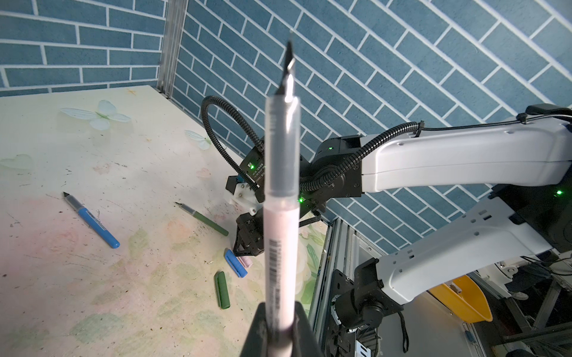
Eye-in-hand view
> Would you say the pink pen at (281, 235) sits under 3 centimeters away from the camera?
no
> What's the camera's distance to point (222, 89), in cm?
63.0
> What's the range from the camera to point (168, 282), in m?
0.323
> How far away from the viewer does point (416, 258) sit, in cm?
30.6
